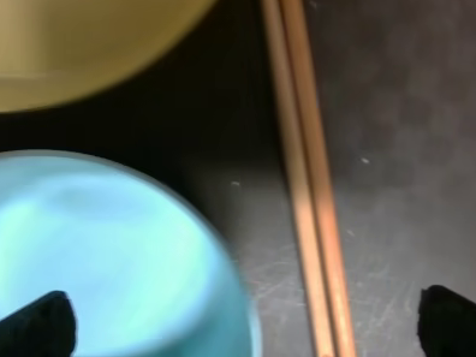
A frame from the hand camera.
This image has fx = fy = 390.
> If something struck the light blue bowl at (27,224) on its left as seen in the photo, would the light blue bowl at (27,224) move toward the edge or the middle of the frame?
the middle
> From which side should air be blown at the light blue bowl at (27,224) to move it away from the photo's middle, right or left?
right
